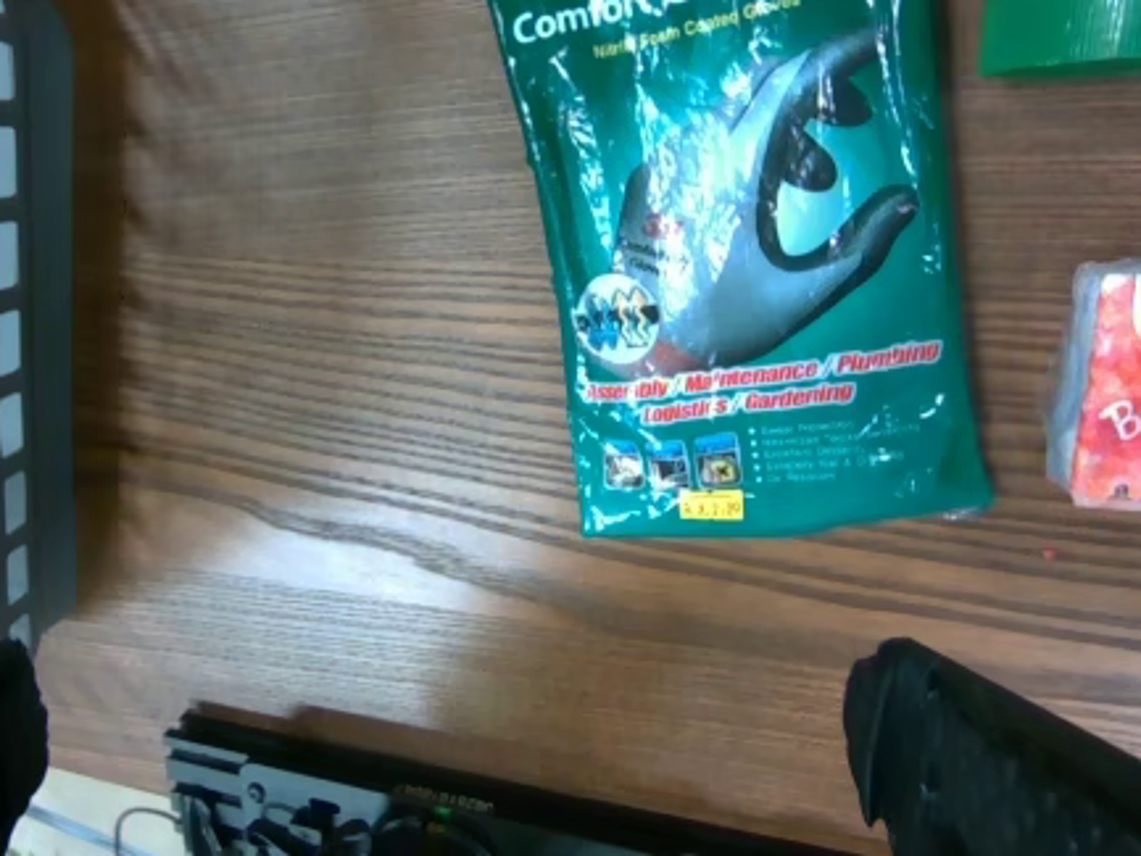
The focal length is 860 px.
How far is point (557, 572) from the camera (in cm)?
35.3
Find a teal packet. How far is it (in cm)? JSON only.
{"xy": [715, 30], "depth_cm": 26.8}
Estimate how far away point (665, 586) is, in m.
0.339
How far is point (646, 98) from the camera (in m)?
0.279
